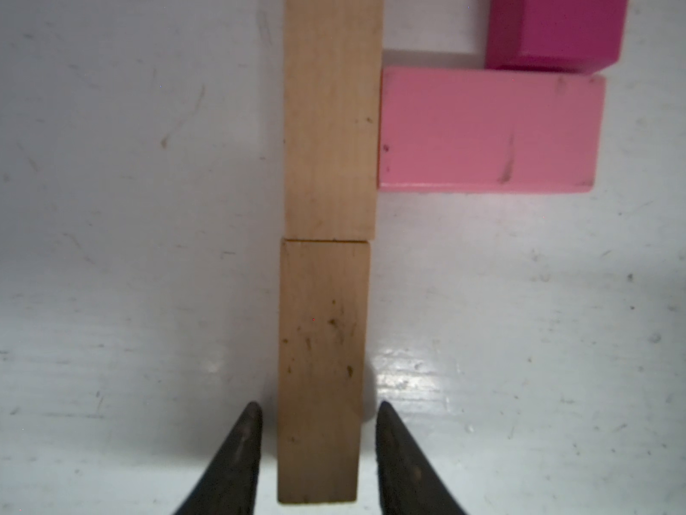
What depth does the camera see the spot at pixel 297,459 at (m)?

0.085 meters

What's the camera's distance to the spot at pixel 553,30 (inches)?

3.0 inches

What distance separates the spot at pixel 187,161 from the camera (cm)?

8.0 centimeters

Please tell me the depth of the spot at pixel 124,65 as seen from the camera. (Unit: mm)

74 millimeters

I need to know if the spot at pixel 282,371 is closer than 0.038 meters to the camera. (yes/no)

no

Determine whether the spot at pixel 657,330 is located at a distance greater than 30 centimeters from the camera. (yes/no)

no

